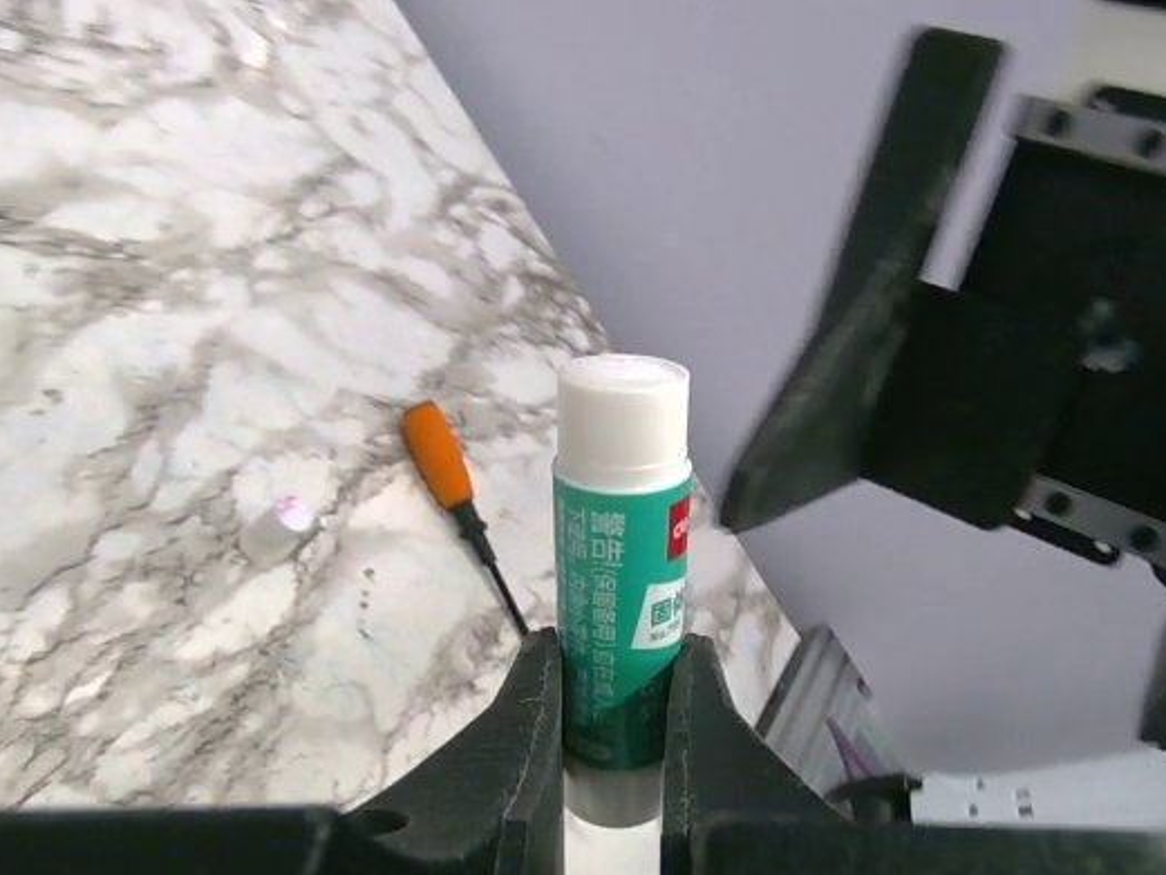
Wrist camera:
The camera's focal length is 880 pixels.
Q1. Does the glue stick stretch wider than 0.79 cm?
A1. yes

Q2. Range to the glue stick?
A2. around 12.1 cm

